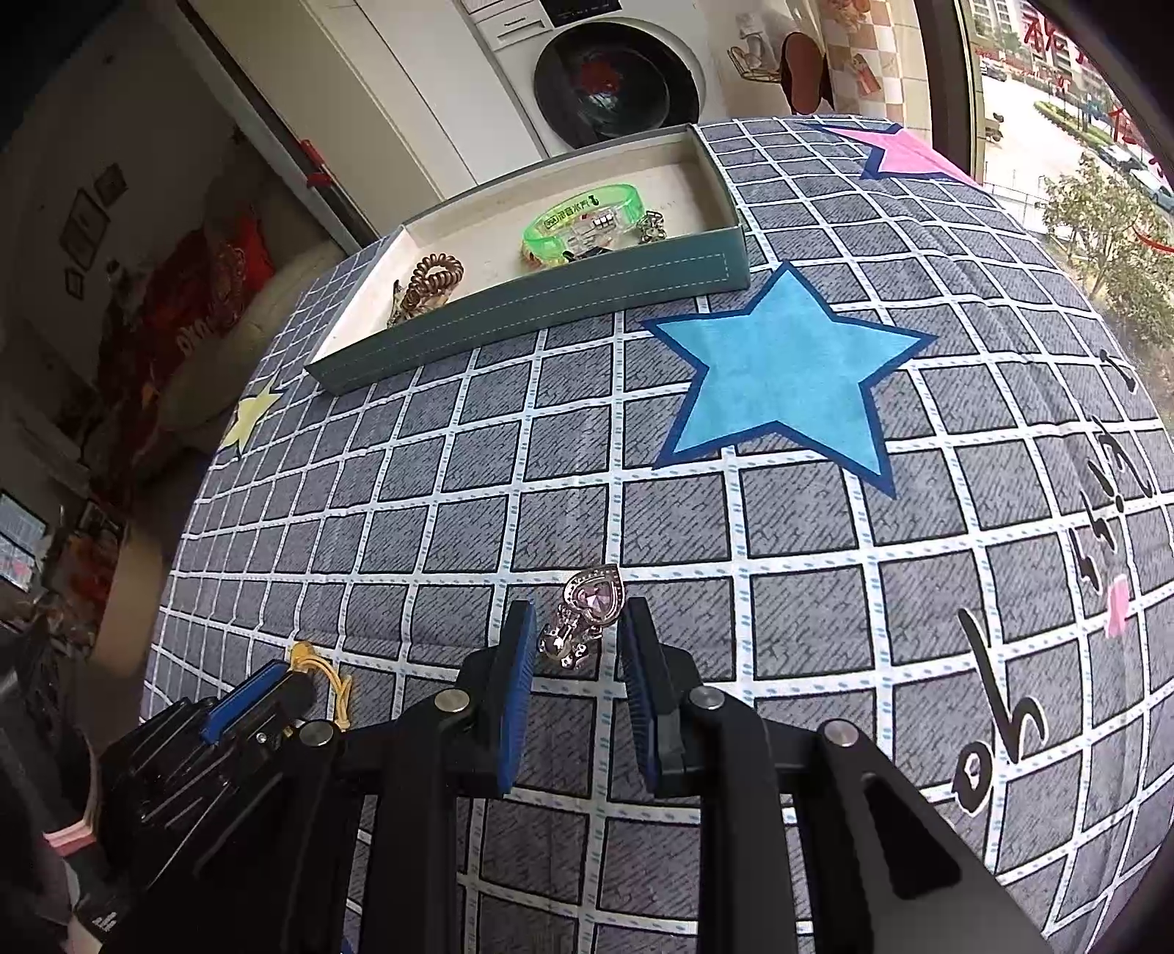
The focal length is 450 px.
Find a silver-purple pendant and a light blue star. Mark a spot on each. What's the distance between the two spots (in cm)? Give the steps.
Silver-purple pendant: at (593, 594), depth ≈ 13.8 cm
Light blue star: at (784, 365), depth ≈ 16.5 cm
Offset across the image ≈ 11.6 cm
Depth offset = 16.5 − 13.8 = 2.7 cm
Distance = √(offset across the image² + depth offset²) = √(11.6² + 2.7²) = 11.9 cm
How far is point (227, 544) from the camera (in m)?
0.28
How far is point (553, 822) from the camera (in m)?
0.12
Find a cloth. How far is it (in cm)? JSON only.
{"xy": [376, 525], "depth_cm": 21.0}
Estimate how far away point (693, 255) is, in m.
0.18
